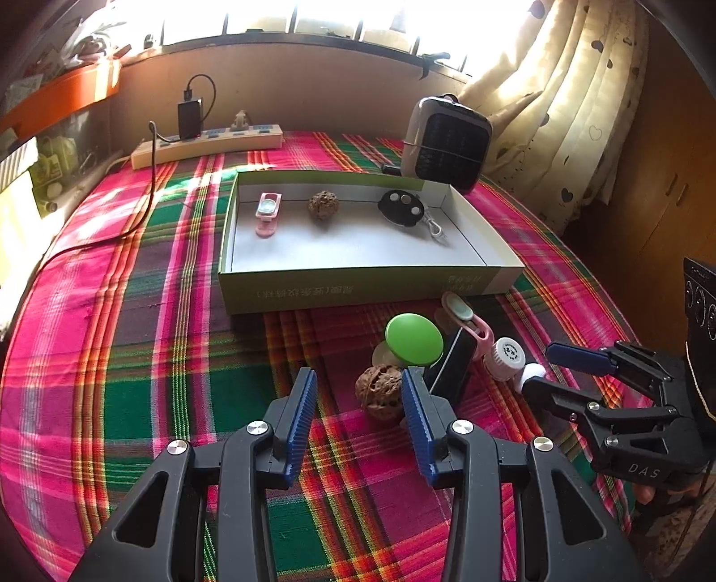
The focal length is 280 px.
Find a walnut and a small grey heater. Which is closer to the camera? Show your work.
Walnut: at (323, 203), depth ≈ 23.3 cm
Small grey heater: at (446, 143), depth ≈ 30.3 cm
Depths: 23.3 < 30.3
Closer to the camera: walnut
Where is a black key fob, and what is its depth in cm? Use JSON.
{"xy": [402, 207], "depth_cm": 26.4}
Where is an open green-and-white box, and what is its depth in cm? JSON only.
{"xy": [372, 286], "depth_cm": 17.6}
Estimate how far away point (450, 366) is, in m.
0.141
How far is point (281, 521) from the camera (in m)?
0.096
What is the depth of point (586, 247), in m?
0.763
